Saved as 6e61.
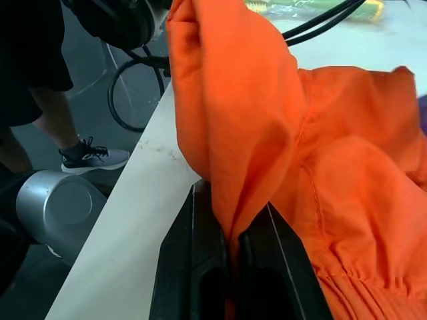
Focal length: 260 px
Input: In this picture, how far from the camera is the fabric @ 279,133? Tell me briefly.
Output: Maybe 0.065 meters.
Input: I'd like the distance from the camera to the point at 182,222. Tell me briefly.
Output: Roughly 0.066 meters.
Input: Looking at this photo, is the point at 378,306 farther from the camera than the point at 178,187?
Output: No.
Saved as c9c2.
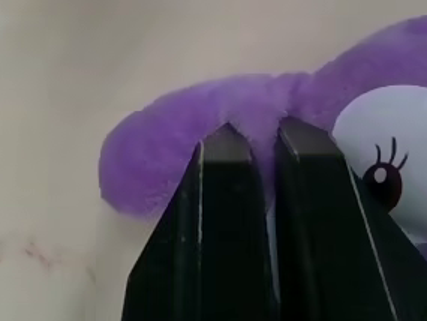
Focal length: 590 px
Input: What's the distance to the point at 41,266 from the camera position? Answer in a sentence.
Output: It's about 0.147 meters away.
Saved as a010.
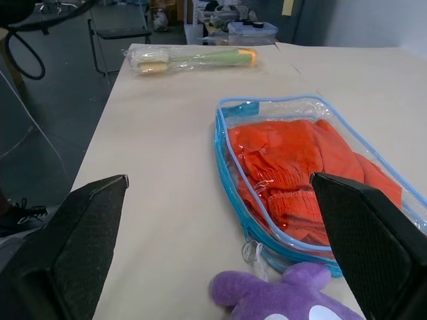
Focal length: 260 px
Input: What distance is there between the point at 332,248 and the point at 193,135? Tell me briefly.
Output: About 0.296 meters, straight-line.
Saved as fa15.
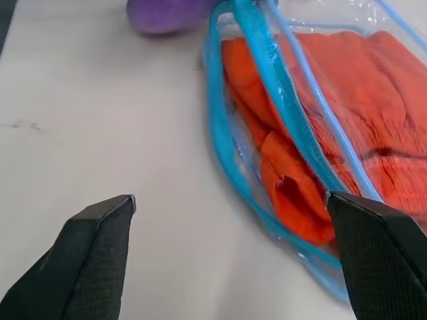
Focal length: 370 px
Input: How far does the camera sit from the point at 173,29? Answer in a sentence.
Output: The depth is 0.281 meters.
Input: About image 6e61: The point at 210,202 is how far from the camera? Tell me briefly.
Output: Approximately 0.069 meters.
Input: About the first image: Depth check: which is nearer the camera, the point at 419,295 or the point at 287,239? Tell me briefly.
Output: Closer: the point at 287,239
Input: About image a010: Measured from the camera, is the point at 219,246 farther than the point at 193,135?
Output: No.
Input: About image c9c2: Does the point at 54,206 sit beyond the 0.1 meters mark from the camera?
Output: Yes.
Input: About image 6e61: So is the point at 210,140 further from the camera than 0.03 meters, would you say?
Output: Yes.
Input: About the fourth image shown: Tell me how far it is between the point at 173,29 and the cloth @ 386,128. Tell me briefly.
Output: About 0.170 meters apart.
